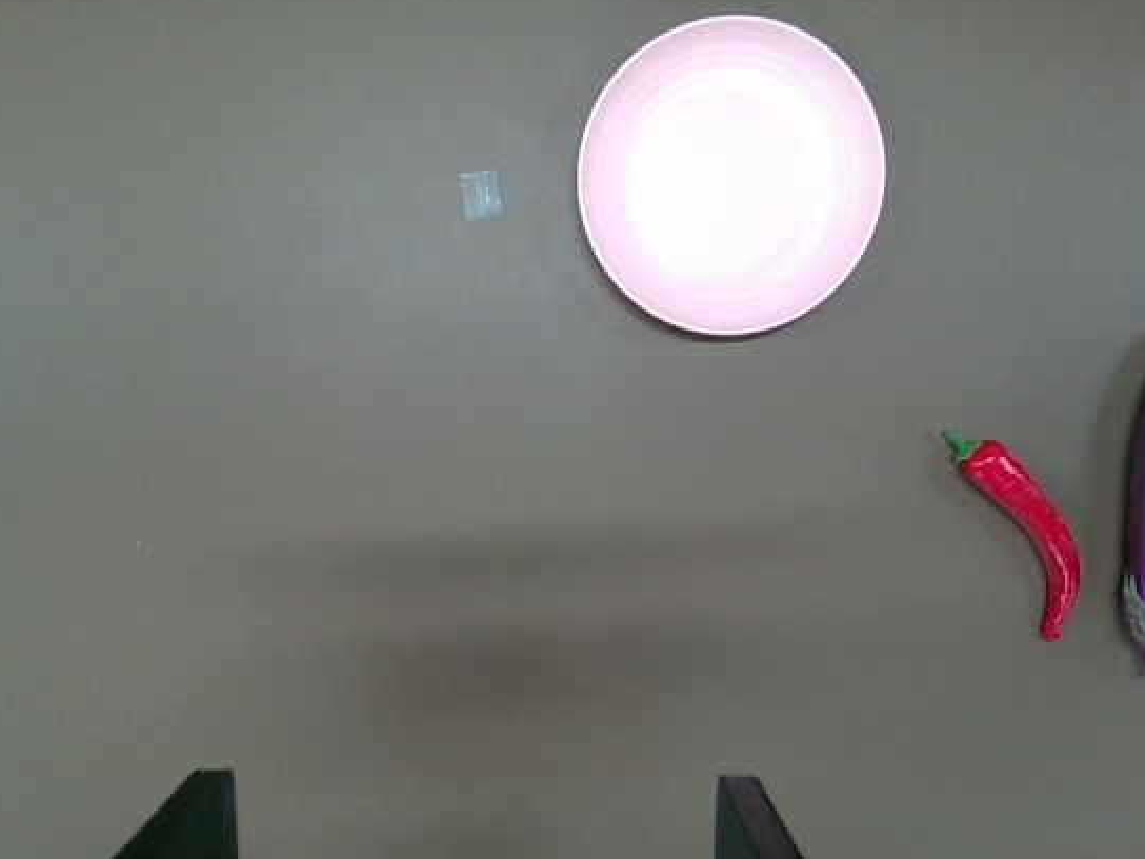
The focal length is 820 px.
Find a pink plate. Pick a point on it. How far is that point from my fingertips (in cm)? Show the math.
Where the fingertips would meet: at (479, 791), depth ≈ 16.4 cm
Pink plate: at (731, 148), depth ≈ 53.5 cm
Forward = object depth - fingertip depth = 53.5 - 16.4 = 37.1 cm
Right of the fingertips ≈ 14.2 cm
Down from the fingertips ≈ -28.2 cm
Total distance = sqrt(forward^2 + right^2 + down^2) = sqrt(37.1^2 + 14.2^2 + (-28.2)^2) = 48.7 cm
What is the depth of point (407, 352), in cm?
56.2
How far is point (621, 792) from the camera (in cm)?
60.4
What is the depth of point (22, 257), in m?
0.555
